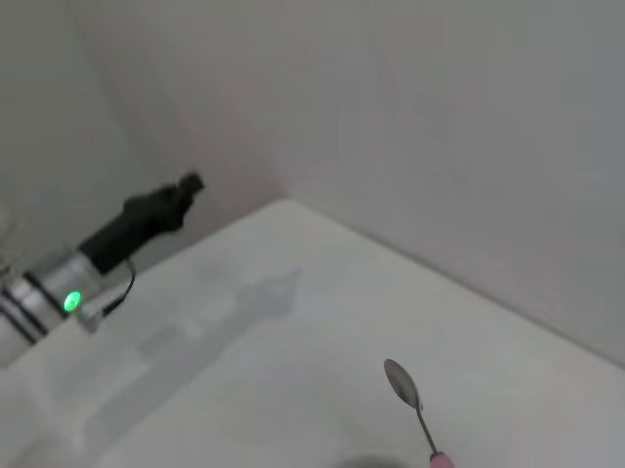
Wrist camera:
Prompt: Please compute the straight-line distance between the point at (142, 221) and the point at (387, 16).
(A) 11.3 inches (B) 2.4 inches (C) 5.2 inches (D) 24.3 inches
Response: A

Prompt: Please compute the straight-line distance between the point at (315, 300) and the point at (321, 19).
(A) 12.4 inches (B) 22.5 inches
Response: A

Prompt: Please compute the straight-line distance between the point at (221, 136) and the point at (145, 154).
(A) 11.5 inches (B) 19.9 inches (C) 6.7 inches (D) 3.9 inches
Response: B

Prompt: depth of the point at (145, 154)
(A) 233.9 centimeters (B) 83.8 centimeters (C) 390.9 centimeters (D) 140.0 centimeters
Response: D

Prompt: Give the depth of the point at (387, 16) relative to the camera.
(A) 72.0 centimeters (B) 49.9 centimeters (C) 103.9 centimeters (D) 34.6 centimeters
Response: B

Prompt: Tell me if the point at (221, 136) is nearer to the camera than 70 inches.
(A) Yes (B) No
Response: A

